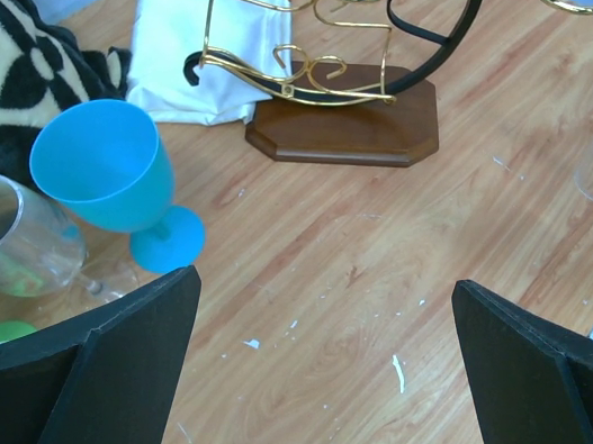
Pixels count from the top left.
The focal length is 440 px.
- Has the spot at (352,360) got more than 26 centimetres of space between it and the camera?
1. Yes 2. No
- 1.
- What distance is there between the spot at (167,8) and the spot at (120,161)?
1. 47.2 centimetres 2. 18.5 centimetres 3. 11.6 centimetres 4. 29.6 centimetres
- 4.
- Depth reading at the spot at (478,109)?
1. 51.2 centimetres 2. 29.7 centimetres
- 1.
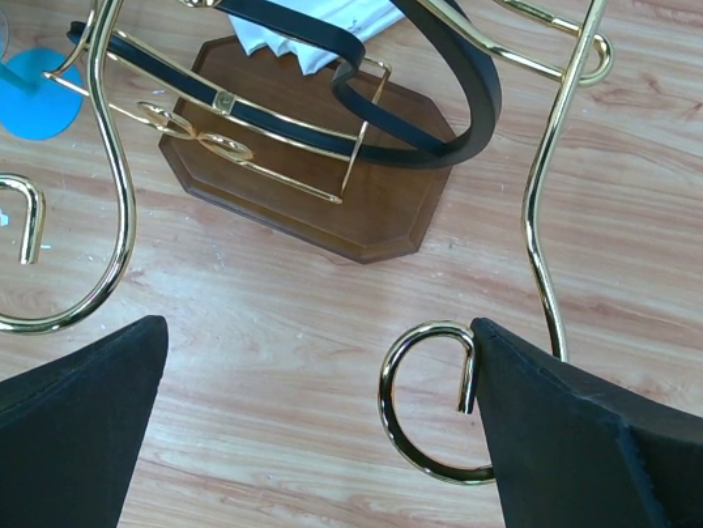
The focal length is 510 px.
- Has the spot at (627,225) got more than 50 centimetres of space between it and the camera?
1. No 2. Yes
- 1.
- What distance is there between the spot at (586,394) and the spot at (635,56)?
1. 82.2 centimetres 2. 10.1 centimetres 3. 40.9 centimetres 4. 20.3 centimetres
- 3.
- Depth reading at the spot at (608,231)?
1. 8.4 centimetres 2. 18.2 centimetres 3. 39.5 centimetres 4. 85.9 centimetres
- 3.
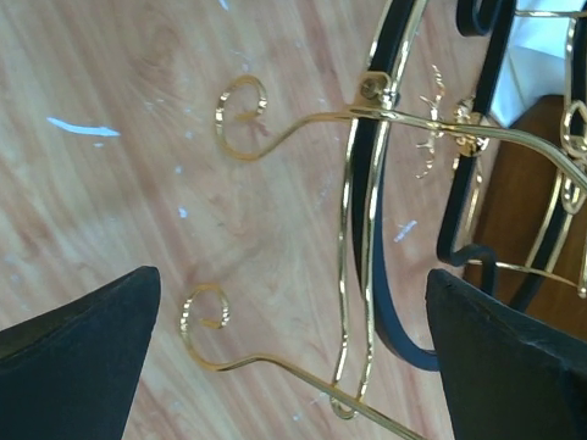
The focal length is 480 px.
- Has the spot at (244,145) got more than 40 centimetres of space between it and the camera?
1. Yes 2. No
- 2.
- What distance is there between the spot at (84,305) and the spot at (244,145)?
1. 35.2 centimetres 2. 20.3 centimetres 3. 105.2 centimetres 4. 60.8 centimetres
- 2.
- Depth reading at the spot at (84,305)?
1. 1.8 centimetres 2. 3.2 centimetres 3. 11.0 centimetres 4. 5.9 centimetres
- 3.
